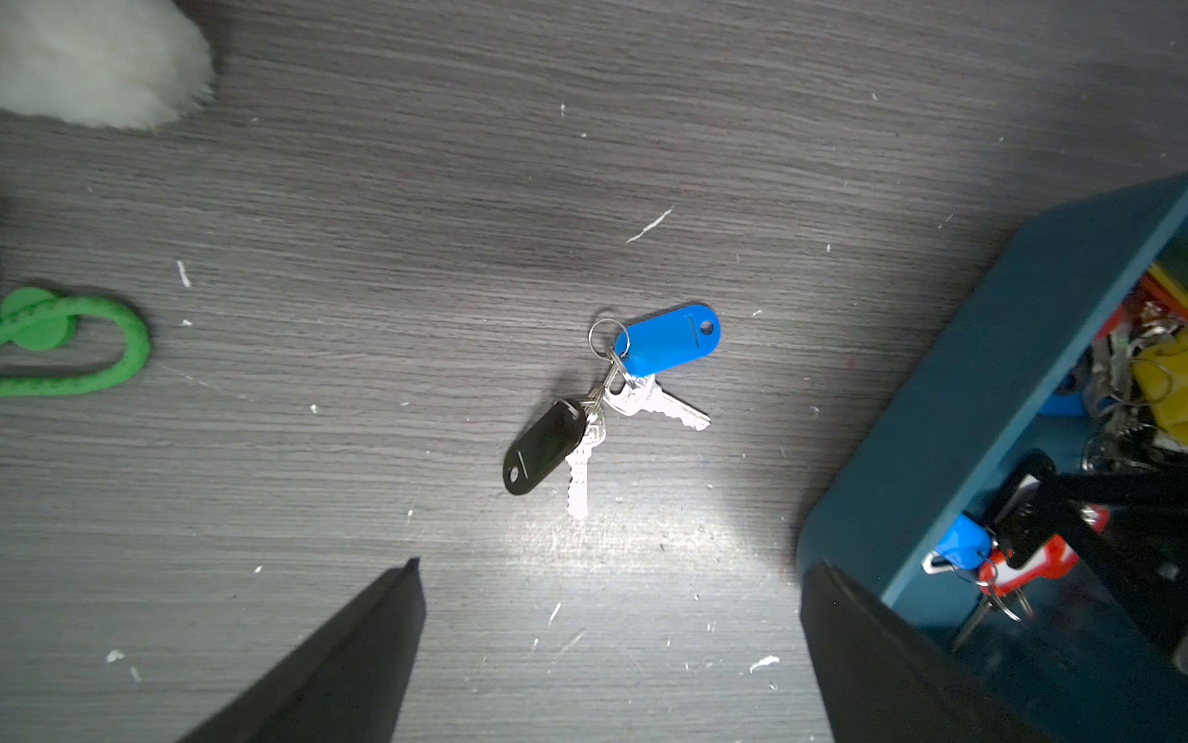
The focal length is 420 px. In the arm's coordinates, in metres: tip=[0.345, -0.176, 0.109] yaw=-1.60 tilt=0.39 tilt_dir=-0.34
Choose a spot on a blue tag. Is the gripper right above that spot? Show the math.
Blue tag: at (674, 338)
Spot straight below the gripper: (577, 455)
Error right in the image ≈ 0.043 m
Error up in the image ≈ 0.049 m
Image right, in the arm's axes = (cos(yaw), sin(yaw)) = (cos(-1.60), sin(-1.60)) = (-0.029, -1.000)
Image up, in the arm's axes = (-sin(yaw), cos(yaw)) = (1.000, -0.029)
Move = error right × image right + error up × image up = 0.043 × (-0.029, -1.000) + 0.049 × (1.000, -0.029) = (0.048, -0.044) m
New position = tip + move = (0.345, -0.176) + (0.048, -0.044) = (0.393, -0.220) m
Distance to move = √(0.048² + (-0.044)²) = 0.065 m
Lined up (within 0.02 m)? 0.065 ≥ 0.02, so no
